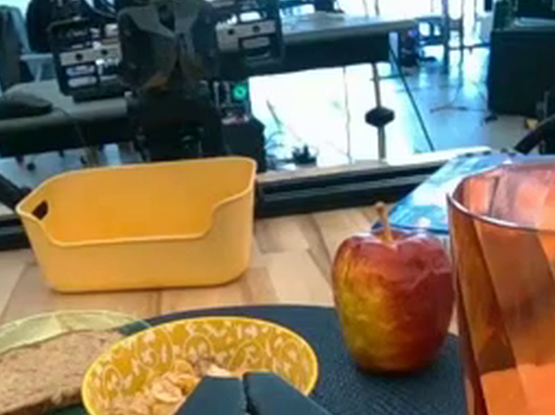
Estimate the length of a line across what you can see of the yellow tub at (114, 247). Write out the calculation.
Actual size ≈ 18.8 cm
Edges: (29, 234), (251, 218)
Apparent size = √((251 - 29)² + (234 - 218)²) = 223 px
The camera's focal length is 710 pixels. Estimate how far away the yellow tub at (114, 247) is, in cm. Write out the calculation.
Distance from the camera = focal length × actual size / apparent size = 710 × 18.8 / 223 = 59.9 cm
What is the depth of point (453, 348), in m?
0.453
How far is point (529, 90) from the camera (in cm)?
457.1
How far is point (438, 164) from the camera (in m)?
0.801
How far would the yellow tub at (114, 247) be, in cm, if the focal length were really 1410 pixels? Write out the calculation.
Distance from the camera = focal length × actual size / apparent size = 1410 × 18.8 / 223 = 118.9 cm
